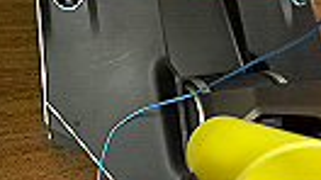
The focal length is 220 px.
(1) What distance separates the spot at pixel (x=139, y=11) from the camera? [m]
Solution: Approx. 0.438 metres.
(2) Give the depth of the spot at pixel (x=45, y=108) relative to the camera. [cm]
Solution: Approx. 36.7 centimetres.
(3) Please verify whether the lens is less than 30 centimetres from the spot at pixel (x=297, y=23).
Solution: No.
